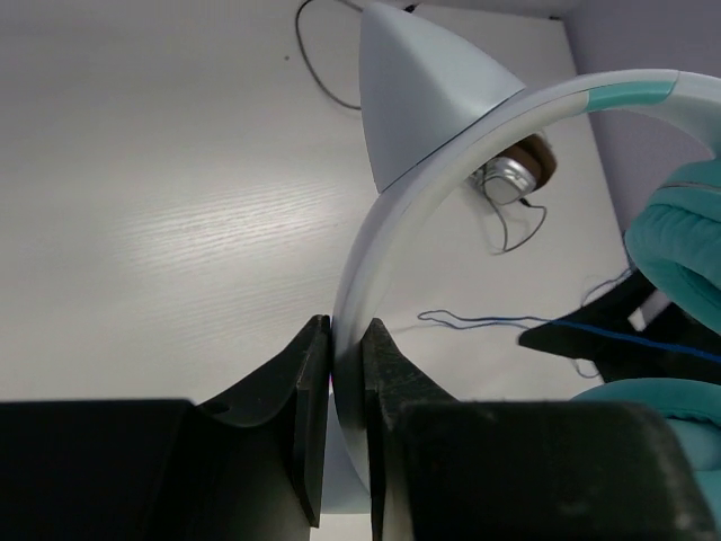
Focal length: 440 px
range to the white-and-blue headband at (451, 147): 11.3 centimeters
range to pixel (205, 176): 41.9 centimeters
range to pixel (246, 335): 41.9 centimeters
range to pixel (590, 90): 11.0 centimeters
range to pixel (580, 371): 66.5 centimeters
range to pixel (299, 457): 7.8 centimeters
